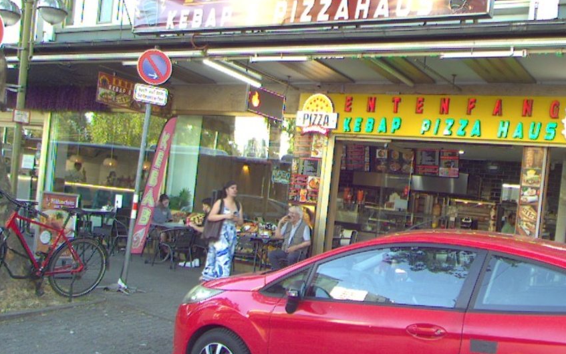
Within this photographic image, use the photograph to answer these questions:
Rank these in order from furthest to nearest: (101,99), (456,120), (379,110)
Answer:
(101,99) → (379,110) → (456,120)

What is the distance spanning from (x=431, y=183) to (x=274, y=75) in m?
5.70

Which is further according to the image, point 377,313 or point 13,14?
point 13,14

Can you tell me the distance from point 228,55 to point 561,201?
706 cm

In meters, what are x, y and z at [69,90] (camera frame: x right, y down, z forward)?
(-4.59, -1.78, 14.84)

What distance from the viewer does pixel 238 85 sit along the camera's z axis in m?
12.4

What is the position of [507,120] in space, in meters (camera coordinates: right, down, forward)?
(3.28, -0.80, 9.48)

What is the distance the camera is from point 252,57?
971 cm

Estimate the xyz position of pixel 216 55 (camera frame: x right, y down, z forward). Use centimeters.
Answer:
(-96, -171, 996)

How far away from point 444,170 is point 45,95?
8.94m

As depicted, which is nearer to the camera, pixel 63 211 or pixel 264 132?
pixel 63 211

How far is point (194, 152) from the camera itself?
13.5m

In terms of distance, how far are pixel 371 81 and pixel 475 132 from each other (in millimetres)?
1951

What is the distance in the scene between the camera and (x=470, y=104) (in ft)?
32.2

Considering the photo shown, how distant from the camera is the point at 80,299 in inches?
309

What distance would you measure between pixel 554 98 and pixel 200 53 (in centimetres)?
521

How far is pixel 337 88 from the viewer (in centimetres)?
1123

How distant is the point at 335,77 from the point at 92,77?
5.57 m

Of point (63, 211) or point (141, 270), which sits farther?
point (141, 270)

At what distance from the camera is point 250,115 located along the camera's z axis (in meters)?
12.2

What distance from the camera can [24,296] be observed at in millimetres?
7469

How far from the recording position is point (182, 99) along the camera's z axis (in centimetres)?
1320

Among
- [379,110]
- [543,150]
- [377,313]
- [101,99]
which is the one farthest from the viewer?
[101,99]
